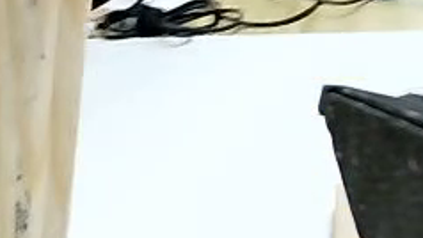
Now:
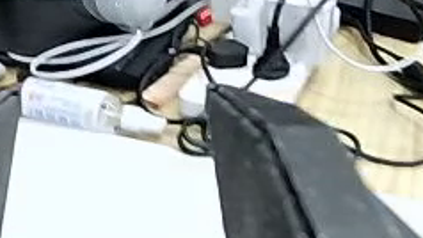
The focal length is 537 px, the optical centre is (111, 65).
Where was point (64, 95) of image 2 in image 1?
hidden
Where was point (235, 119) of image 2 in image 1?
on the gripper
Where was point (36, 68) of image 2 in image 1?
out of view
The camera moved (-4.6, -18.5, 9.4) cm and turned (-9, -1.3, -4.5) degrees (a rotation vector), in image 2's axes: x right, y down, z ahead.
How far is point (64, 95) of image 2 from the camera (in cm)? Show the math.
Match in image 1: hidden, so can't triangulate
Estimated depth ≈ 49.2 cm
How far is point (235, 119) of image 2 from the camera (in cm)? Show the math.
Match in image 1: it moves with the camera, so can't triangulate
Estimated depth ≈ 8.1 cm
